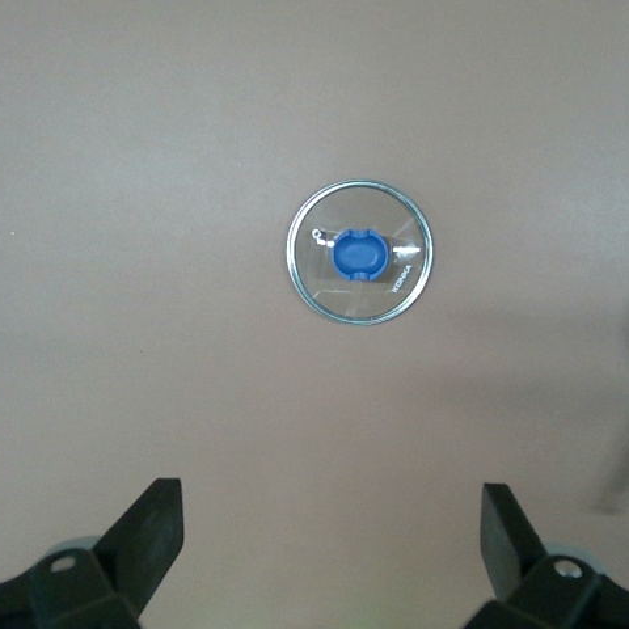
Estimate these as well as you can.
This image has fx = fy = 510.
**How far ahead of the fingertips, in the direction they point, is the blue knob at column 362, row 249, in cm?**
39.5 centimetres

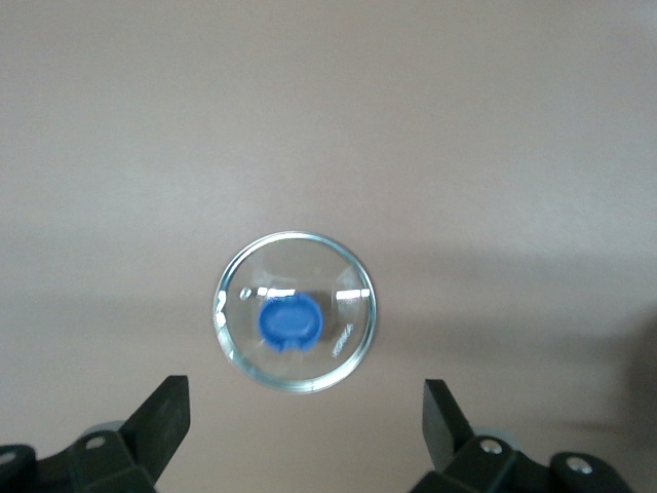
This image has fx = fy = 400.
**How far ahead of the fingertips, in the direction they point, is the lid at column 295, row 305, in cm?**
20.7 centimetres

